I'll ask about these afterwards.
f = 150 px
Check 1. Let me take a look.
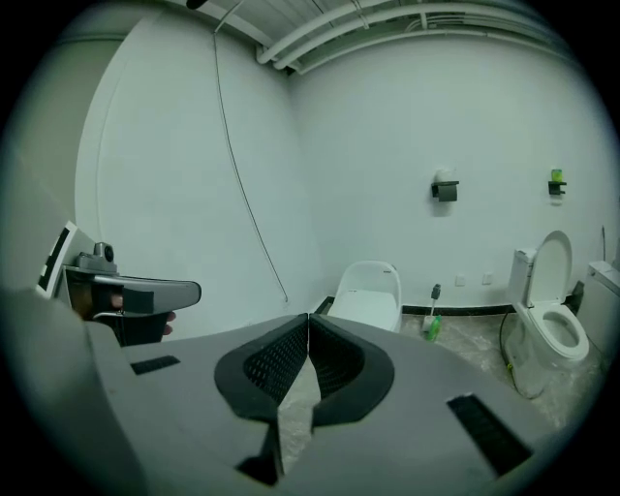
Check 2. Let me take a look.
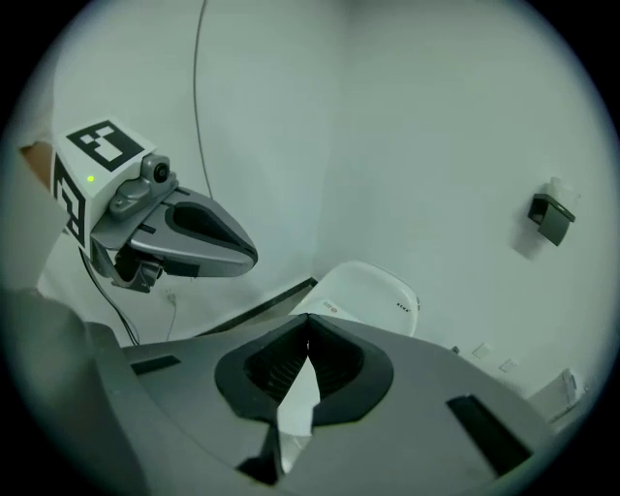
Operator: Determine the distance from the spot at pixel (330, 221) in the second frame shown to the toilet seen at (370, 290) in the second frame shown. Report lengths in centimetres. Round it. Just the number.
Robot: 51
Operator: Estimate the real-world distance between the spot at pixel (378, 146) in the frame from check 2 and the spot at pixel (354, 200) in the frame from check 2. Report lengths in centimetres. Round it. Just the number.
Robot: 30
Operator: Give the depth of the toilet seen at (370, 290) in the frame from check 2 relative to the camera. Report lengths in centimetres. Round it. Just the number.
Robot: 51
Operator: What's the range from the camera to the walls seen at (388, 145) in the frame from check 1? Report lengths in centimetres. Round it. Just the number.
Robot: 87
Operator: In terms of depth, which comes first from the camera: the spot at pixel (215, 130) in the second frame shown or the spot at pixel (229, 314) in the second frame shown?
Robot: spot at pixel (215, 130) in the second frame shown
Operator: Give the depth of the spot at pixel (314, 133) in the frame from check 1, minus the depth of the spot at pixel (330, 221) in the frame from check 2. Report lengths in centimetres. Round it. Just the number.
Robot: 22
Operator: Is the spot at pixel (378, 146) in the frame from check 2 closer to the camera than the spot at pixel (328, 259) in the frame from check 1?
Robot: yes
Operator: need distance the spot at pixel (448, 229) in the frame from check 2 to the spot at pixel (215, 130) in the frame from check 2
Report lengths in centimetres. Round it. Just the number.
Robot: 95
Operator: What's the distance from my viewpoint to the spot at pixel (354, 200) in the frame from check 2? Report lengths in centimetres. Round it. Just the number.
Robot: 75
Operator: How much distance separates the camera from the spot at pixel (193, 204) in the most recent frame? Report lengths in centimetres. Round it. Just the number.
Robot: 12
